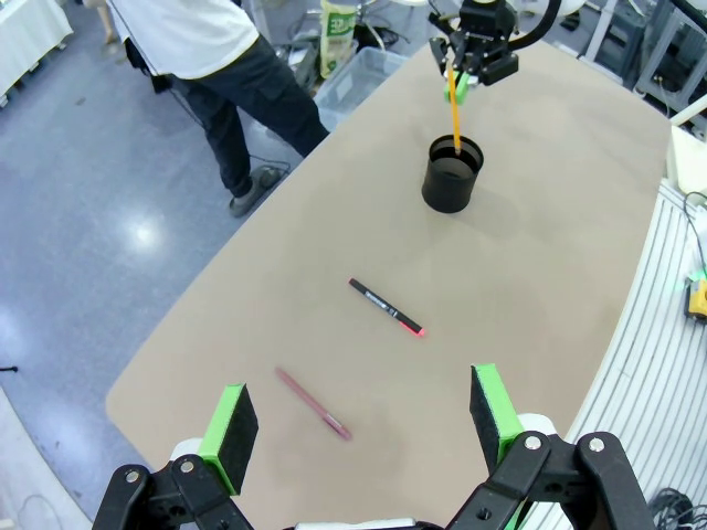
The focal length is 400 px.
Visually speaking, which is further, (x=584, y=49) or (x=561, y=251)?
(x=584, y=49)

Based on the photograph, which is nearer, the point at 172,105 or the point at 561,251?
the point at 561,251

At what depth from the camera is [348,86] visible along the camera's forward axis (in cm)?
192.8

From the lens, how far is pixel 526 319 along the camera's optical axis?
0.565 m

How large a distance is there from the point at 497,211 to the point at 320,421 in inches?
17.04

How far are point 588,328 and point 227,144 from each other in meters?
1.289

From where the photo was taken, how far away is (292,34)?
7.295 ft

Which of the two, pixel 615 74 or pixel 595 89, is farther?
pixel 615 74

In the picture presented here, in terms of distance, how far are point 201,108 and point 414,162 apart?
84.7 cm

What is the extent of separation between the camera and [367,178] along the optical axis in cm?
67.0

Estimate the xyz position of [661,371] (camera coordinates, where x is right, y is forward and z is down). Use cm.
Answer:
(62.9, 64.2, 20.5)

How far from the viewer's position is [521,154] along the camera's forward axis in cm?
68.0

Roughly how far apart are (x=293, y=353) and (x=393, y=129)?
0.439 metres

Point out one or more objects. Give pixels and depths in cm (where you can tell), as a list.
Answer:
- orange pen (454, 116)
- black mesh pen holder (452, 178)
- brownish-pink pen (315, 403): 53.2 cm

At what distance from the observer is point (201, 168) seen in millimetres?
1877

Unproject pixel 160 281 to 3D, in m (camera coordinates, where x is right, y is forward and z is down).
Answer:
(-0.888, 1.655, 0.037)

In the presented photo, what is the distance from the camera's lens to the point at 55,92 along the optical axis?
2301 mm

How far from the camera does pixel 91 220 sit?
71.10 inches
